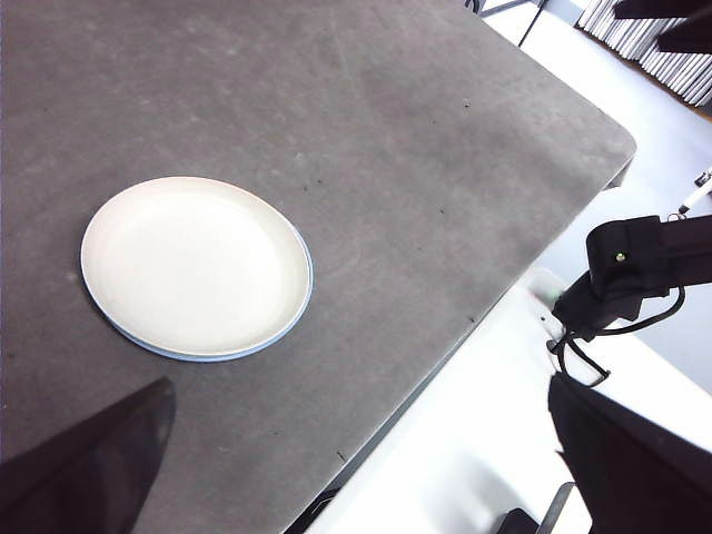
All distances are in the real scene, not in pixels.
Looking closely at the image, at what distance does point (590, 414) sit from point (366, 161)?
0.599 meters

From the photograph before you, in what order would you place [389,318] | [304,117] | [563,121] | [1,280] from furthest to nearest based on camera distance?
[563,121] → [304,117] → [389,318] → [1,280]

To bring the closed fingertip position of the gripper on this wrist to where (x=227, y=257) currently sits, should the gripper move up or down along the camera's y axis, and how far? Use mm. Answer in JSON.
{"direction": "up", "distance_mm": 40}

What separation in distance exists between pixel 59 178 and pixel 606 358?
0.627 metres

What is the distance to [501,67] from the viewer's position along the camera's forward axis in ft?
3.094

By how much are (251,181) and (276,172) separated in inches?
1.39

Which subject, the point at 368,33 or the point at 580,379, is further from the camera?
the point at 368,33

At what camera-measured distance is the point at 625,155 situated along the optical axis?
2.943ft

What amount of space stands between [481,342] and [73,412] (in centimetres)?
39.0

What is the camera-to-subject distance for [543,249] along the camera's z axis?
683 mm

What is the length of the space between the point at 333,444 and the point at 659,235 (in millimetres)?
368

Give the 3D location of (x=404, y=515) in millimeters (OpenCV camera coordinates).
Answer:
(34, 209, 428)

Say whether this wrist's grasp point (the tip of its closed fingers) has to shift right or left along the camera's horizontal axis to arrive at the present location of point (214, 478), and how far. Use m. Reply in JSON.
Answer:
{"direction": "left", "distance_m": 0.119}

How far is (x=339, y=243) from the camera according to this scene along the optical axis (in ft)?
1.892

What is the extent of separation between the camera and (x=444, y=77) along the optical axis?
2.819 ft

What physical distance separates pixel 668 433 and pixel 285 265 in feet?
1.497

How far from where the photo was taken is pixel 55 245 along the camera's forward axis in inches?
18.47

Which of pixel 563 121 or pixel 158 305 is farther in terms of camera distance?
pixel 563 121

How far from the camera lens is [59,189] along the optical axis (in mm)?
504

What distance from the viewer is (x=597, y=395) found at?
0.353 ft

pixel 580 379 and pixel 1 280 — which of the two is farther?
pixel 580 379

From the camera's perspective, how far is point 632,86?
9.315 feet

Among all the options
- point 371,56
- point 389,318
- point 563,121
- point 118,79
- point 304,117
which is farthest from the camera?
point 563,121

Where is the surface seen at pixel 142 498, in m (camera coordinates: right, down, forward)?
(-0.047, 0.050, 0.109)

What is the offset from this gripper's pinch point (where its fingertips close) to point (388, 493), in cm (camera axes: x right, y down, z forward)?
(2.0, 16.4, 31.2)

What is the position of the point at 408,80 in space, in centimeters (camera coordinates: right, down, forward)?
(7.2, -30.4, 82.2)

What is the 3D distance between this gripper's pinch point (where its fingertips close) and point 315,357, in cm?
37.0
